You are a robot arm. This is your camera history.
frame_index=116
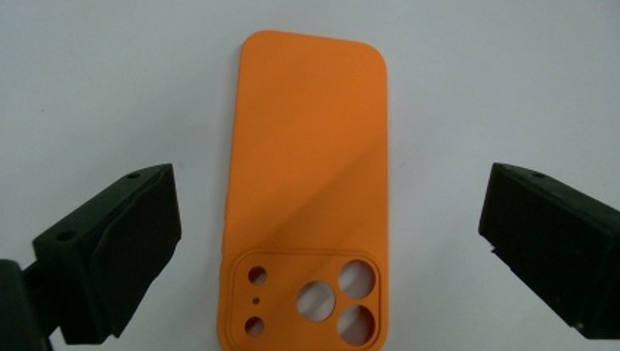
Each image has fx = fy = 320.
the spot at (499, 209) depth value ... 0.072 meters
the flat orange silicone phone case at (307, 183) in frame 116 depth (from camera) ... 0.147 meters
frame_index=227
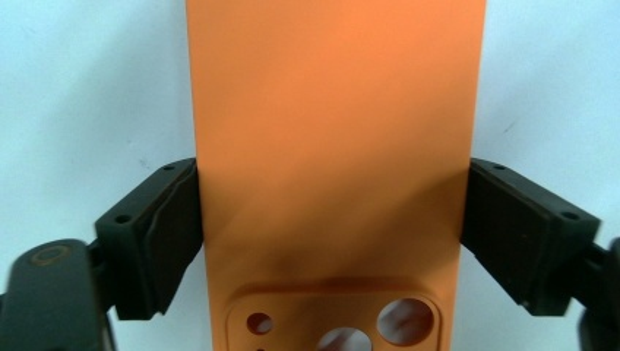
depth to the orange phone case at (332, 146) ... 0.080 meters
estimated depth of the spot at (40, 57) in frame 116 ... 0.149 meters
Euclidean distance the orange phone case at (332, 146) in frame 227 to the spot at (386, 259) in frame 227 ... 0.035 meters
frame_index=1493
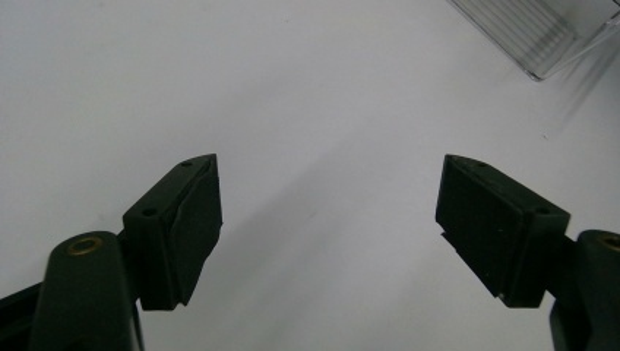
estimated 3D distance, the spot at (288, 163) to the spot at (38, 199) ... 0.130 meters
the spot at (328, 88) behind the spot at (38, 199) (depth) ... 0.063 meters
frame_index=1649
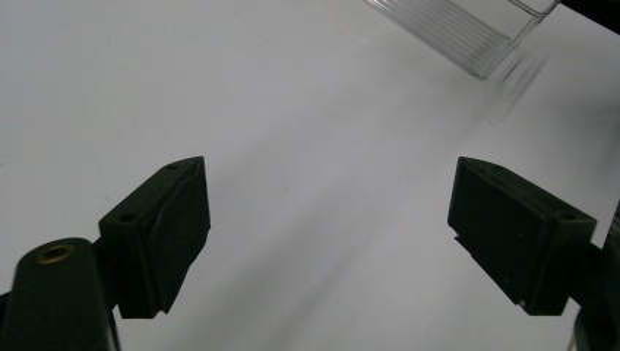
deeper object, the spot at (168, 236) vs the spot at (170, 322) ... The spot at (170, 322)
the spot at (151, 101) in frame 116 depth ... 0.154 meters
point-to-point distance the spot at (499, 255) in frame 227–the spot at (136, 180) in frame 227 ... 0.103 meters
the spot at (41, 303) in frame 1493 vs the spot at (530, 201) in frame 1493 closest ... The spot at (41, 303) in frame 1493
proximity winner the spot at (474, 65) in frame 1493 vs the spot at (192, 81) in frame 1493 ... The spot at (192, 81) in frame 1493
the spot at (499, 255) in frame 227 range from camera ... 0.073 meters
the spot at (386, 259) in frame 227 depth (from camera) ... 0.087 meters
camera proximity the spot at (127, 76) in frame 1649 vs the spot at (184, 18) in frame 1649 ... The spot at (127, 76) in frame 1649
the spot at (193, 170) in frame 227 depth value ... 0.082 meters
